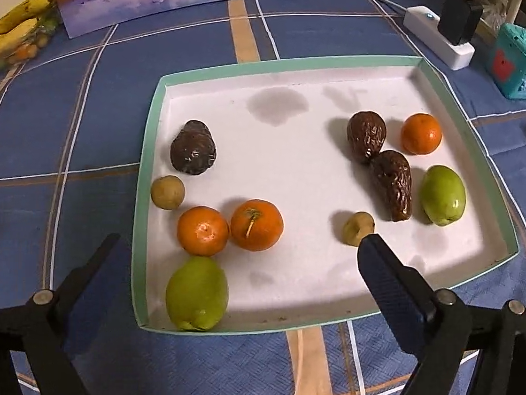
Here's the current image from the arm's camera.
The camera is staying still. Which way should the small brownish-yellow round fruit seen at column 168, row 193 move so it's centred from side to side in the photo?
[1] right
[2] left
[1] right
Is the small brownish-yellow round fruit seen at column 168, row 193 too wide to fit in the gripper, which opens to 1.4 cm?
[1] No
[2] Yes
[2] Yes
